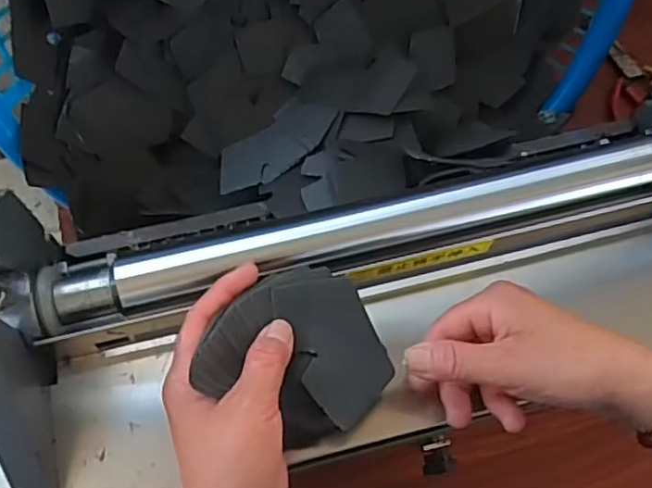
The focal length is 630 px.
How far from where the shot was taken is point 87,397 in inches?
15.82

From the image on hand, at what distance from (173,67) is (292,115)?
11.0 centimetres

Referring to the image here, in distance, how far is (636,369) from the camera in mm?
316

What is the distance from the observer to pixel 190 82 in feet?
1.83

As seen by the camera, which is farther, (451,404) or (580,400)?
(451,404)

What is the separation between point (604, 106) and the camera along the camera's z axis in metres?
0.74

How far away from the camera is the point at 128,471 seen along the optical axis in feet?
1.25

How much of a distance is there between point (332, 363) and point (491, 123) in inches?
13.47

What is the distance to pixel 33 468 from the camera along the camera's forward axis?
1.210ft

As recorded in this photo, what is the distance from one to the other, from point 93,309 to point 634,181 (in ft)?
1.20

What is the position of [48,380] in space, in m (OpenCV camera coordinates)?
(-0.178, 0.087, 0.400)

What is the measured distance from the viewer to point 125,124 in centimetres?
58.0

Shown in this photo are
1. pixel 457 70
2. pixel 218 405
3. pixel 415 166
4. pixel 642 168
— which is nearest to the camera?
pixel 218 405

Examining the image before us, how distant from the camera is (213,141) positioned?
0.58 meters

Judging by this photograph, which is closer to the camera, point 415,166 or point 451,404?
point 451,404

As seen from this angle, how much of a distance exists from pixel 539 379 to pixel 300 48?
0.38m

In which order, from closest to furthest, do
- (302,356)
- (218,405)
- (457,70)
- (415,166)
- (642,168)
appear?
1. (218,405)
2. (302,356)
3. (642,168)
4. (415,166)
5. (457,70)

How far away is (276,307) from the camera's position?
359mm

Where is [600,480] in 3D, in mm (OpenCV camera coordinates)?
(246, 212, 568)

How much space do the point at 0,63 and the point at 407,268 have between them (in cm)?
34.9

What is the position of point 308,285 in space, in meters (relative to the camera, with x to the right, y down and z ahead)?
(-0.010, 0.024, 0.368)

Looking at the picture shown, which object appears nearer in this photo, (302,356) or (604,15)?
(302,356)

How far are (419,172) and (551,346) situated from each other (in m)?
0.22
